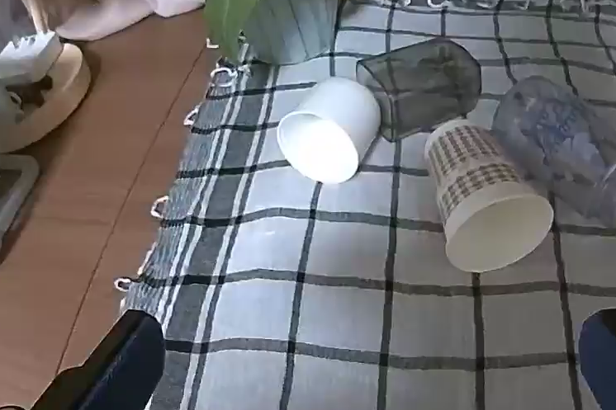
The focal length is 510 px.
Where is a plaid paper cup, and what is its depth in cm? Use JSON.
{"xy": [484, 194], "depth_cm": 30.2}
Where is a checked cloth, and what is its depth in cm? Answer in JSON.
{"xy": [361, 353], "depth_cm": 30.5}
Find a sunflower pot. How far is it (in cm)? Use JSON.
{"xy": [286, 15], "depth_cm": 46.9}
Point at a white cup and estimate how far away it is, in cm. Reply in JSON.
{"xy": [329, 130], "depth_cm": 36.7}
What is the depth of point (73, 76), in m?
0.499
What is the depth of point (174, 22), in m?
0.622
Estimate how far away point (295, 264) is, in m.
0.353
